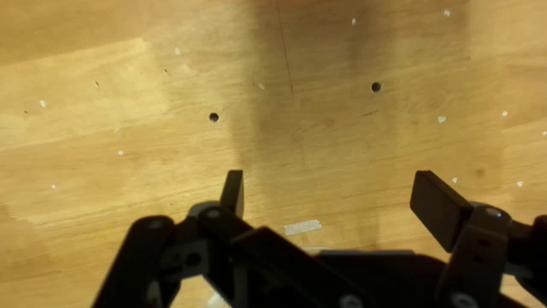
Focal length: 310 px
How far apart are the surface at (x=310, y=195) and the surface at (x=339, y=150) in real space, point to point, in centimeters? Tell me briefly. The surface at (x=310, y=195) and the surface at (x=339, y=150) sit about 6 centimeters from each other.
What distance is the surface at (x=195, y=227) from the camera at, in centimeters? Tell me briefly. The distance from the camera to the surface at (x=195, y=227) is 11 centimeters.
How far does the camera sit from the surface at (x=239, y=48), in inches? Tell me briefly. Measured from the camera, the surface at (x=239, y=48) is 12 inches away.
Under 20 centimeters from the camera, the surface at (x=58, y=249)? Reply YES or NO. NO.
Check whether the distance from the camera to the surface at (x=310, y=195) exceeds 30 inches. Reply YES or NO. NO.
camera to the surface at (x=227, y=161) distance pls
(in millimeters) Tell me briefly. The surface at (x=227, y=161) sits 328 millimeters from the camera.
